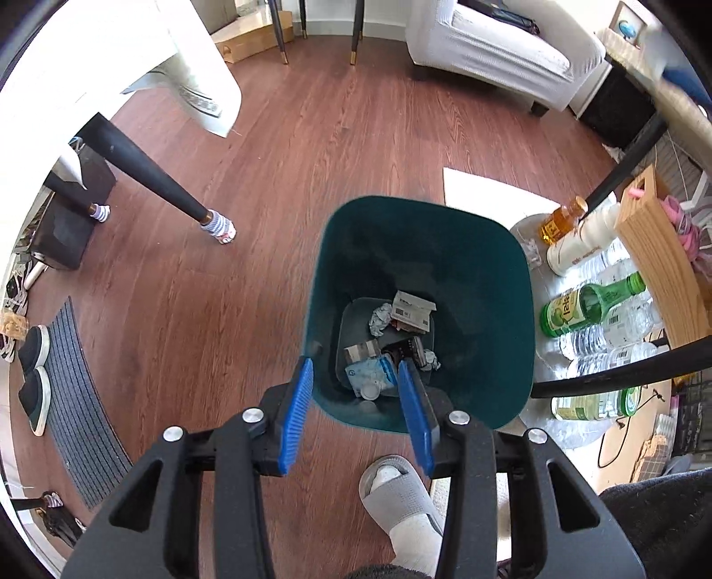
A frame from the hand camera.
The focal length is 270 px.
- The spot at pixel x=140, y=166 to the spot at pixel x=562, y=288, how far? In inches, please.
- 29 in or so.
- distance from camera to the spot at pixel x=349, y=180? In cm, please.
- It's 62 cm away.
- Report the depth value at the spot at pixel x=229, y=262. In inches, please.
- Looks like 21 in.
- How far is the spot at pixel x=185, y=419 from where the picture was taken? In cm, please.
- About 44 cm.
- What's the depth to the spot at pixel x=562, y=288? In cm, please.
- Looks like 41 cm.
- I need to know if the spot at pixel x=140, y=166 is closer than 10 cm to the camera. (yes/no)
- No.
